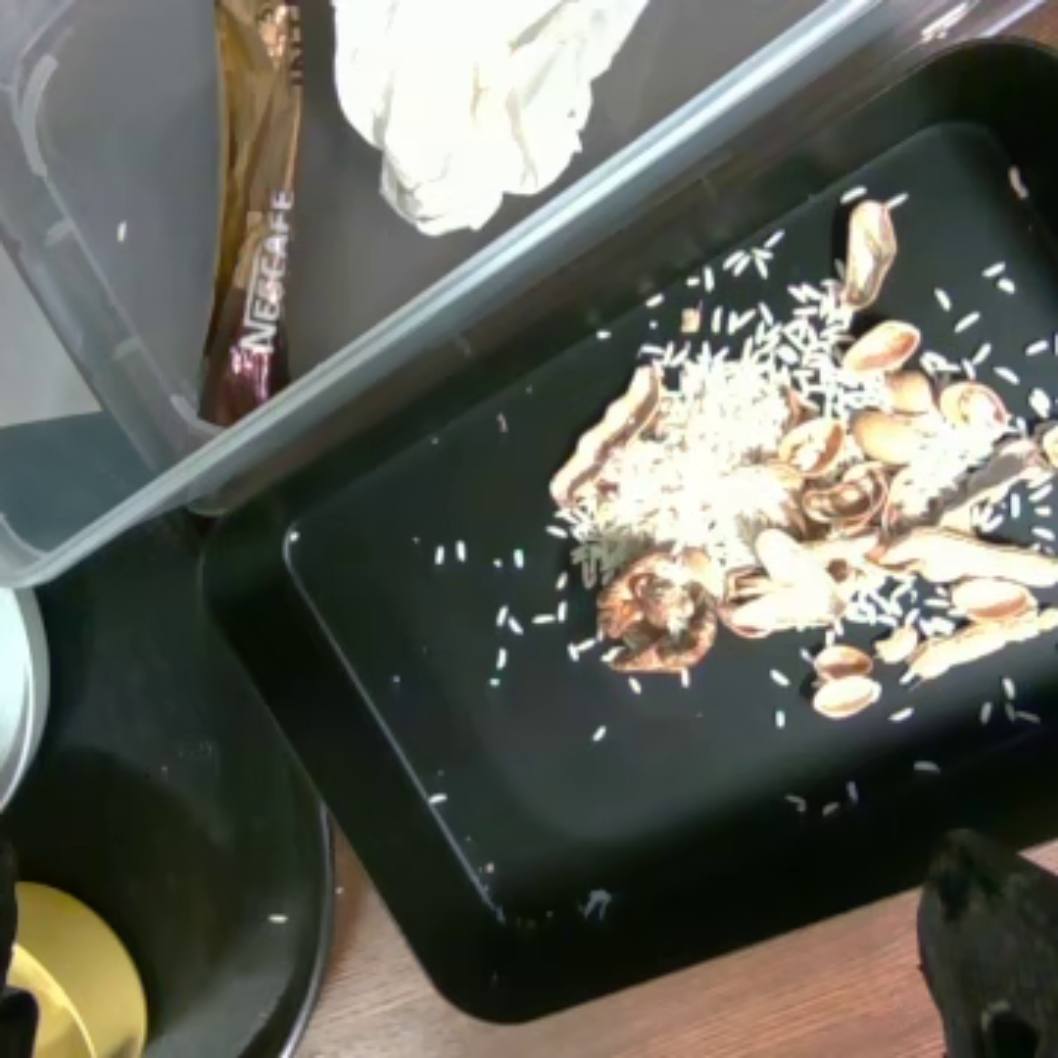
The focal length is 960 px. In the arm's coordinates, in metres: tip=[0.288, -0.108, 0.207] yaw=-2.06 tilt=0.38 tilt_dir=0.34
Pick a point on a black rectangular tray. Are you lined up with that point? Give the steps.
Black rectangular tray: pixel (603, 827)
Spot straight below the gripper: (658, 525)
Gap right in the picture ≈ -0.015 m
Gap up in the picture ≈ -0.106 m
Picture right, in the arm's axes = (cos(yaw), sin(yaw)) = (cos(-2.06), sin(-2.06)) = (-0.470, -0.883)
Picture up, in the arm's axes = (-sin(yaw), cos(yaw)) = (0.883, -0.470)
Move = gap right × picture right + gap up × picture up = -0.015 × (-0.470, -0.883) + (-0.106) × (0.883, -0.470) = (-0.087, 0.063) m
Target = tip + move = (0.288, -0.108) + (-0.087, 0.063) = (0.201, -0.045) m
Length of the move = √((-0.087)² + 0.063²) = 0.107 m
Lined up (within 0.02 m)? 0.107 ≥ 0.02, so no
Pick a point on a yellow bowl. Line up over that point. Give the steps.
Yellow bowl: pixel (74, 968)
Spot straight below the gripper: (658, 525)
Gap right in the picture ≈ -0.208 m
Gap up in the picture ≈ -0.178 m
Picture right, in the arm's axes = (cos(yaw), sin(yaw)) = (cos(-2.06), sin(-2.06)) = (-0.470, -0.883)
Picture up, in the arm's axes = (-sin(yaw), cos(yaw)) = (0.883, -0.470)
Move = gap right × picture right + gap up × picture up = -0.208 × (-0.470, -0.883) + (-0.178) × (0.883, -0.470) = (-0.059, 0.267) m
Target = tip + move = (0.288, -0.108) + (-0.059, 0.267) = (0.229, 0.159) m
Length of the move = √((-0.059)² + 0.267²) = 0.273 m
Lined up before moving (within 0.02 m)? 0.273 ≥ 0.02, so no
